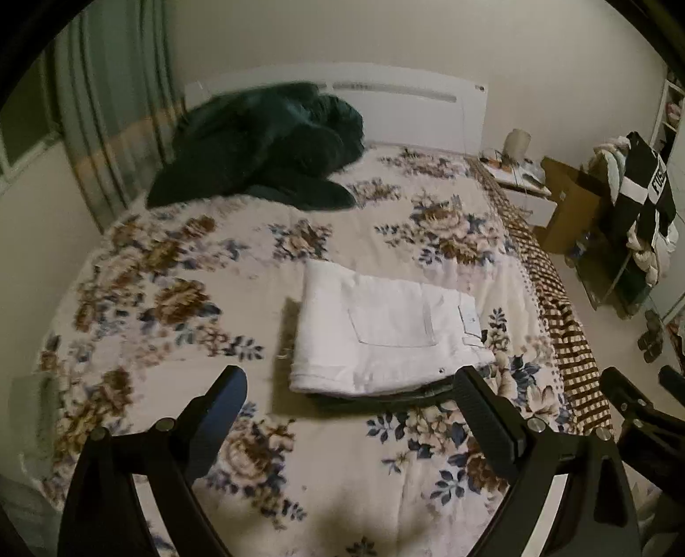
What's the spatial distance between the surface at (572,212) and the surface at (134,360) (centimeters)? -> 230.3 cm
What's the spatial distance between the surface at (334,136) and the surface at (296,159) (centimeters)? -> 20.5 cm
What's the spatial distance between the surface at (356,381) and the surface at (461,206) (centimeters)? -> 87.9 cm
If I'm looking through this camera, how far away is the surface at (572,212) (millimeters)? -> 1308 mm
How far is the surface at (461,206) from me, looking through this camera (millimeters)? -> 983 mm
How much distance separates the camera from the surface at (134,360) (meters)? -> 0.498 m
